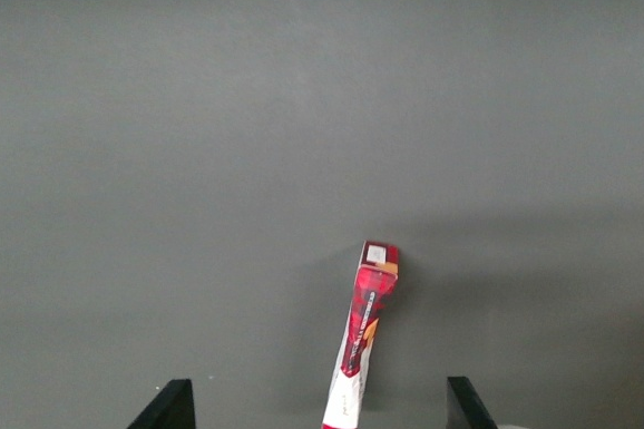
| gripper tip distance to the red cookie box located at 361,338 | 28.7 cm |
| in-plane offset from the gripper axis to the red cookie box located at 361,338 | right 2.7 cm, then down 9.2 cm |
